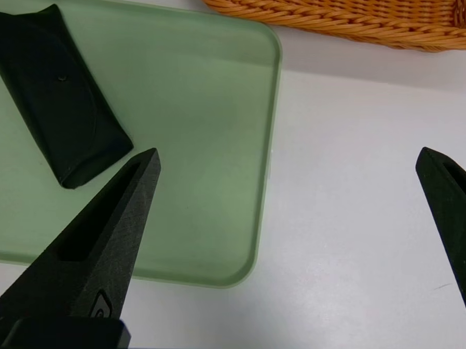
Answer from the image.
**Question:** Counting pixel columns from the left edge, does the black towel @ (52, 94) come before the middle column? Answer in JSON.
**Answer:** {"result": "yes"}

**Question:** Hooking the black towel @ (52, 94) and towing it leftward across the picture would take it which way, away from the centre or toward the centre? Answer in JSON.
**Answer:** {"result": "away from the centre"}

